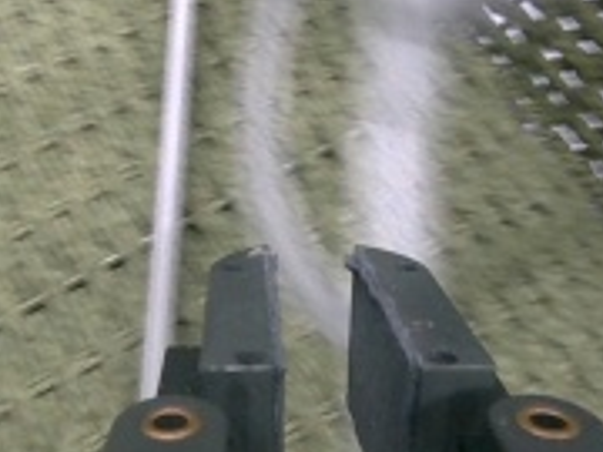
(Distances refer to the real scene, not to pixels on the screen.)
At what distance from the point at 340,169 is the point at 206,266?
5.3 centimetres

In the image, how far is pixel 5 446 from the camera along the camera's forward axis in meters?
0.188

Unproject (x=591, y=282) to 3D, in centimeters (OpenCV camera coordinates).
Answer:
(8.6, 1.7, 22.3)

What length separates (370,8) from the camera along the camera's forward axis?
0.256 metres

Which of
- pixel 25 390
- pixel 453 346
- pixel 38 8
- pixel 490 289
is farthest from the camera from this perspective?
pixel 38 8

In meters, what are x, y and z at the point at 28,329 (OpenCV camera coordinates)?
(-0.078, 0.030, 0.201)

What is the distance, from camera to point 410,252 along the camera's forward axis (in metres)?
0.222

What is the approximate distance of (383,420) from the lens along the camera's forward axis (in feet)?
0.280

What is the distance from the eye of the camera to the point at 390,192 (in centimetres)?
22.9

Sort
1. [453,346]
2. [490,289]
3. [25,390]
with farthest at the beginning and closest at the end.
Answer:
[490,289], [25,390], [453,346]

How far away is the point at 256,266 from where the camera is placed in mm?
108

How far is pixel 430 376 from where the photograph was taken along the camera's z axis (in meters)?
0.075

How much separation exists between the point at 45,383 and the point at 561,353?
0.147 metres

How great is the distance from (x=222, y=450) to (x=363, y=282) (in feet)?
0.126

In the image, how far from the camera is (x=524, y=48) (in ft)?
0.782

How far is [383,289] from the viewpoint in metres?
0.093

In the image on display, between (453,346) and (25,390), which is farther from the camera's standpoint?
(25,390)

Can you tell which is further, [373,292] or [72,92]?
[72,92]

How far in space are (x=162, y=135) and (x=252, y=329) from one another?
154mm

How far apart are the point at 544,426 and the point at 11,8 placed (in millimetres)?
230

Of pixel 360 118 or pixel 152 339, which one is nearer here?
pixel 152 339

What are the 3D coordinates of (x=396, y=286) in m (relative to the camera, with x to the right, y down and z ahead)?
(0.012, 0.008, 0.095)

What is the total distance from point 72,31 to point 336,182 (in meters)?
0.102
